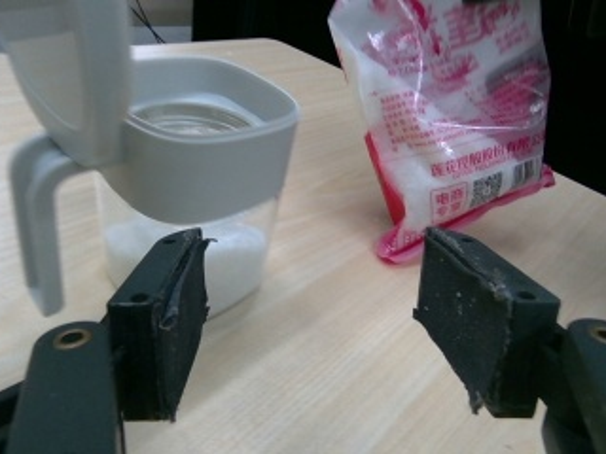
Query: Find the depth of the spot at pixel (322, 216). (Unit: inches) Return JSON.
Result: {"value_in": 11.6}
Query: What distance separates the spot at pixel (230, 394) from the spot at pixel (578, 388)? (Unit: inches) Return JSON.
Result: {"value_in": 5.7}
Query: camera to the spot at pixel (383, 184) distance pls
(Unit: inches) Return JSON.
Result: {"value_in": 11.0}
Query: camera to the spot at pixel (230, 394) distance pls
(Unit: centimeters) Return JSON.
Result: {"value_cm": 17.6}
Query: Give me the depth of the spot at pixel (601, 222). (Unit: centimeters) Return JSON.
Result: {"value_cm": 39.1}
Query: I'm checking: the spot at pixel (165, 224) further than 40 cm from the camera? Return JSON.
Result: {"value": false}
